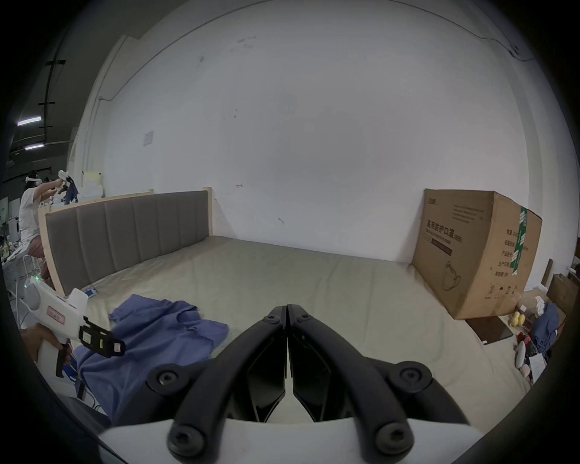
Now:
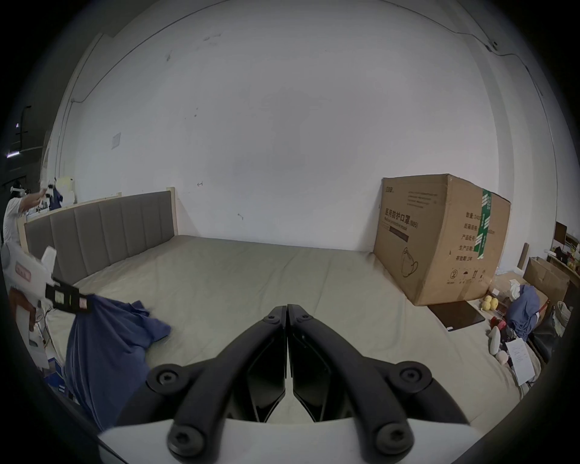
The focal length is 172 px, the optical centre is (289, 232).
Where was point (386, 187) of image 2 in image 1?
[428, 199]
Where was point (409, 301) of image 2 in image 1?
[449, 315]
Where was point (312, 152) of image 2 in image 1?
[357, 159]
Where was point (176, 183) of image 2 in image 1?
[213, 184]
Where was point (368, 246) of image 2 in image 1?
[407, 257]
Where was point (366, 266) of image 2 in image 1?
[407, 277]
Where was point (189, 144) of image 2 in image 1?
[228, 144]
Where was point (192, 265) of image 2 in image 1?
[233, 268]
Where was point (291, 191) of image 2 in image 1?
[335, 198]
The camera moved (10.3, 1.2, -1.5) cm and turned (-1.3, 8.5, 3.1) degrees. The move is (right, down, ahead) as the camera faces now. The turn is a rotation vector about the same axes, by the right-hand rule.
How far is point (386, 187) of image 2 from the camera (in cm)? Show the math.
Match in image 1: (428, 199)
Lens distortion: too large to triangulate
Depth: about 92.4 cm
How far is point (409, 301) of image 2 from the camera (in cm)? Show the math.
Match in image 1: (449, 315)
Lens distortion: too large to triangulate
Depth: about 54.1 cm
